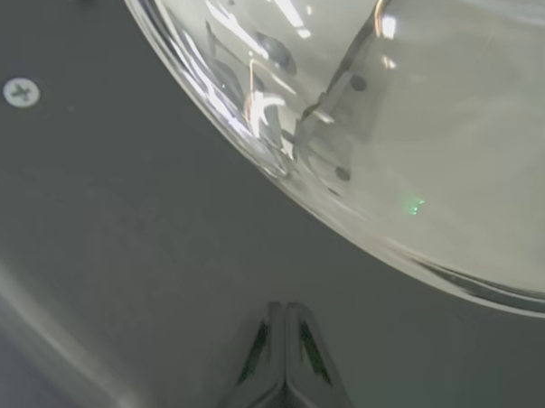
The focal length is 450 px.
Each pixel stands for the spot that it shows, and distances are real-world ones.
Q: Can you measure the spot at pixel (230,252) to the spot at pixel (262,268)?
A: 0.4 inches.
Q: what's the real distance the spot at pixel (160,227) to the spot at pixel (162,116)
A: 1.2 inches.
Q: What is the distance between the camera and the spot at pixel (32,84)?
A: 4.4 inches.
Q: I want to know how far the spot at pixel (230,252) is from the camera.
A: 4.5 inches.
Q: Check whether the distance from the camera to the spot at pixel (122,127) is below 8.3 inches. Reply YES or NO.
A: YES.
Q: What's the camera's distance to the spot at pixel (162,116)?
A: 4.8 inches.
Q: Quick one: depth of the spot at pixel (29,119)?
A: 4.3 inches.
